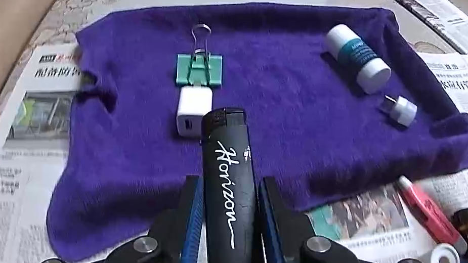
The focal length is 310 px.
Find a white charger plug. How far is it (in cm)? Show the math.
Pixel: (194, 98)
Opposite edges: (189, 137), (198, 85)
Size in pixels = √((198 - 189)² + (137 - 85)²) = 53 px
Physical size ≈ 4.0 cm
Depth = focal length · physical size / size in pixels = 310 · 4.0 / 53 = 23.4 cm
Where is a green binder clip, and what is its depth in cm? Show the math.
Pixel: (199, 69)
Opposite edges: (178, 54), (221, 56)
Size in pixels = √((221 - 178)² + (56 - 54)²) = 43 px
Physical size ≈ 4.0 cm
Depth = focal length · physical size / size in pixels = 310 · 4.0 / 43 = 28.8 cm
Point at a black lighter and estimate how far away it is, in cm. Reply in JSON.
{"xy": [230, 192], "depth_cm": 11.7}
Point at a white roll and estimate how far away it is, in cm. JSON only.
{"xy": [441, 260], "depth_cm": 15.8}
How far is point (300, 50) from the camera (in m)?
0.332
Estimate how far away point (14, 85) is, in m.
0.274
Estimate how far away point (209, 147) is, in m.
0.130
